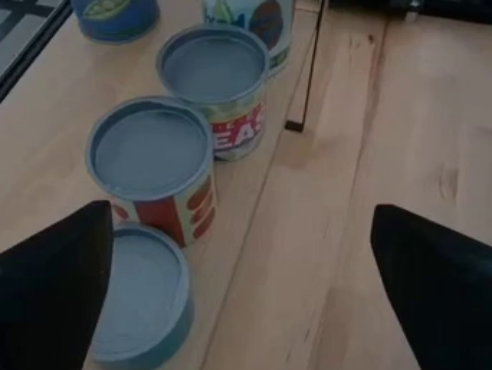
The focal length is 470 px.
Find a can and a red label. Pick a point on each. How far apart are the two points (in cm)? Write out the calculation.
Can: at (212, 59), depth ≈ 26.7 cm
Red label: at (233, 131), depth ≈ 26.3 cm
Gap across the image ≈ 4.3 cm
Depth gap = 26.7 - 26.3 = 0.4 cm
Straight-line distance = sqrt(gap across the image^2 + depth gap^2) = sqrt(4.3^2 + 0.4^2) = 4.3 cm
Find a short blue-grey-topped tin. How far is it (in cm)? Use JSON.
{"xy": [147, 310], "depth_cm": 21.1}
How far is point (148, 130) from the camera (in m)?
0.241
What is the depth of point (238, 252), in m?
0.255
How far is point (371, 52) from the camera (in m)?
0.548
